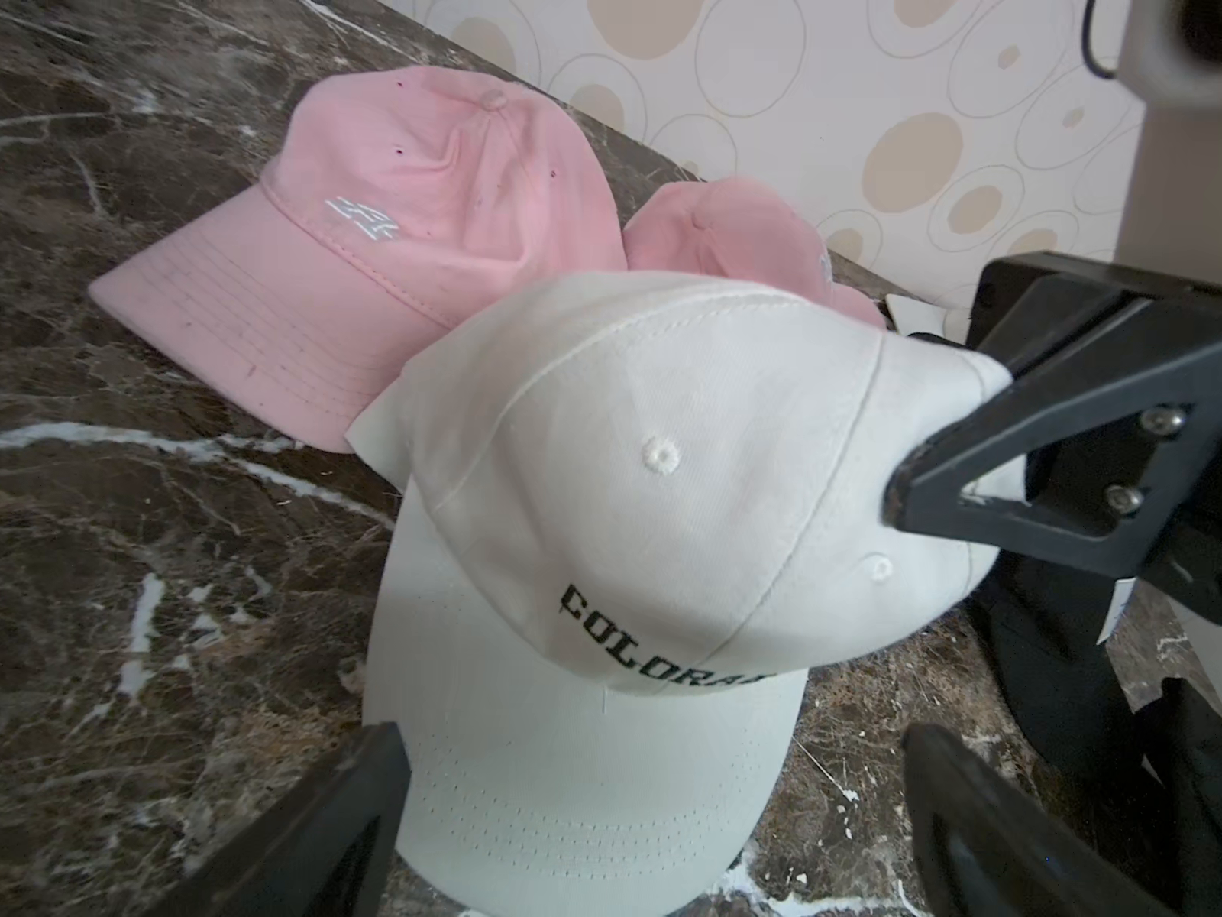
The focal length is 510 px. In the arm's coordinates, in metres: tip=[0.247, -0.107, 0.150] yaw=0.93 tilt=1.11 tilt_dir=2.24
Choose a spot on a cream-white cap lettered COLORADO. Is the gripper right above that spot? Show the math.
Cream-white cap lettered COLORADO: at (643, 444)
Spot straight below the gripper: (480, 784)
Error right in the image ≈ -0.009 m (measured in the arm's xy plane; from this camera angle, the point appears right of the landing spot)
Error up in the image ≈ 0.052 m
Image right, in the arm's axes = (cos(yaw), sin(yaw)) = (cos(0.93), sin(0.93)) = (0.598, 0.802)
Image up, in the arm's axes = (-sin(yaw), cos(yaw)) = (-0.802, 0.598)
Move = error right × image right + error up × image up = -0.009 × (0.598, 0.802) + 0.052 × (-0.802, 0.598) = (-0.047, 0.024) m
Target = tip + move = (0.247, -0.107) + (-0.047, 0.024) = (0.200, -0.083) m
Length of the move = √((-0.047)² + 0.024²) = 0.053 m
Lined up (within 0.02 m)? 0.053 ≥ 0.02, so no
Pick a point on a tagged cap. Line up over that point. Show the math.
Tagged cap: at (429, 196)
Spot straight below the gripper: (480, 784)
Error right in the image ≈ -0.080 m
Error up in the image ≈ 0.241 m
Image right, in the arm's axes = (cos(yaw), sin(yaw)) = (cos(0.93), sin(0.93)) = (0.598, 0.802)
Image up, in the arm's axes = (-sin(yaw), cos(yaw)) = (-0.802, 0.598)
Move = error right × image right + error up × image up = -0.080 × (0.598, 0.802) + 0.241 × (-0.802, 0.598) = (-0.241, 0.080) m
Target = tip + move = (0.247, -0.107) + (-0.241, 0.080) = (0.006, -0.027) m
Length of the move = √((-0.241)² + 0.080²) = 0.254 m
Lined up to begin with (within 0.02 m)? 0.254 ≥ 0.02, so no
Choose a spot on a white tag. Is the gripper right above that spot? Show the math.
White tag: at (1111, 619)
Spot straight below the gripper: (480, 784)
Error right in the image ≈ 0.425 m
Error up in the image ≈ 0.101 m
Image right, in the arm's axes = (cos(yaw), sin(yaw)) = (cos(0.93), sin(0.93)) = (0.598, 0.802)
Image up, in the arm's axes = (-sin(yaw), cos(yaw)) = (-0.802, 0.598)
Move = error right × image right + error up × image up = 0.425 × (0.598, 0.802) + 0.101 × (-0.802, 0.598) = (0.173, 0.401) m
Target = tip + move = (0.247, -0.107) + (0.173, 0.401) = (0.420, 0.294) m
Length of the move = √(0.173² + 0.401²) = 0.437 m
Lined up (within 0.02 m)? 0.437 ≥ 0.02, so no
